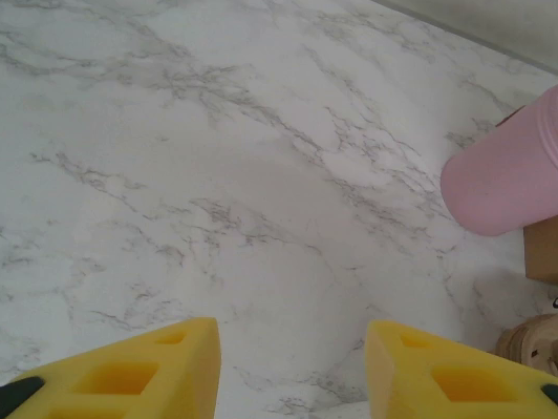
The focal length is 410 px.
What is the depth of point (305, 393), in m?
0.352
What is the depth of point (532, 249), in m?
0.461
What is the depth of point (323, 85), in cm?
46.2
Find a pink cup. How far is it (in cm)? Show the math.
Location: (526, 174)
Opposite edges: (494, 132), (550, 217)
Size in pixels = √((550 - 494)² + (217 - 132)²) = 102 px
Physical size ≈ 9.8 cm
Distance from the camera = focal length × physical size / size in pixels = 410 × 9.8 / 102 = 39.4 cm
